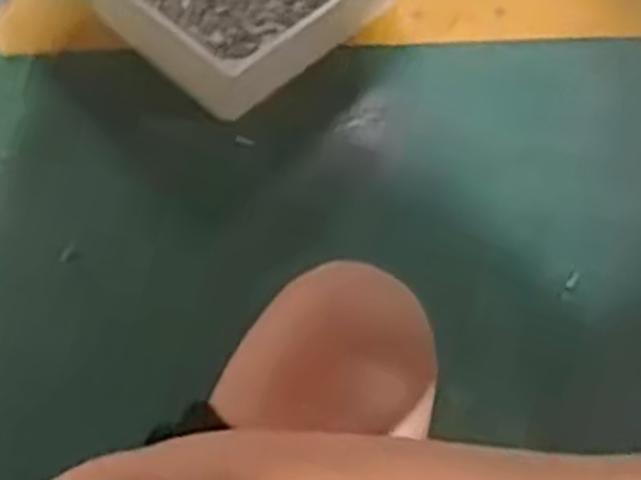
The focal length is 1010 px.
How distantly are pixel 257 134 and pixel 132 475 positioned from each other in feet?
2.584

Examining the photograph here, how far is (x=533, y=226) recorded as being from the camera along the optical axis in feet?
3.656

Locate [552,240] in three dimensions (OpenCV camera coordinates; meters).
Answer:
(0.248, 0.000, 1.105)

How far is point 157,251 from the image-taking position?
0.965 m

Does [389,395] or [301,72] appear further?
[301,72]

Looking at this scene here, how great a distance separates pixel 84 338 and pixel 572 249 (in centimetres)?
51.7

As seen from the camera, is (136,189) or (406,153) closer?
(136,189)

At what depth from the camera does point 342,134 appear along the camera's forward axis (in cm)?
118.6

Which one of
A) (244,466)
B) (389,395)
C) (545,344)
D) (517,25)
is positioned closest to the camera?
(244,466)

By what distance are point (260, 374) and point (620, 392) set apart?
1.557 ft

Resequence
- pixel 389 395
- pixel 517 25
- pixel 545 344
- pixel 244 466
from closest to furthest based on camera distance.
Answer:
1. pixel 244 466
2. pixel 389 395
3. pixel 545 344
4. pixel 517 25

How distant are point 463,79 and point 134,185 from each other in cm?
43.6

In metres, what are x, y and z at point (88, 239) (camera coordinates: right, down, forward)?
(-0.224, -0.001, 0.959)

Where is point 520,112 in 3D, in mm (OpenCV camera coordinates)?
(227, -145, 1154)

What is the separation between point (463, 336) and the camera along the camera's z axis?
970mm

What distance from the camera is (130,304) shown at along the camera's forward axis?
953 millimetres

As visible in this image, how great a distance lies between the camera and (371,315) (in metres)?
0.490

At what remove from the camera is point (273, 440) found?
1.201ft

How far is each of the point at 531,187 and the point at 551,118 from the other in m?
0.083

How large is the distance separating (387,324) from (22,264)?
1.795 feet

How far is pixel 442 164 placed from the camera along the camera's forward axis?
1.168m

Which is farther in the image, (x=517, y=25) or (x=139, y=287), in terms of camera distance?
(x=517, y=25)

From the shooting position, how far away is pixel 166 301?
96.3cm
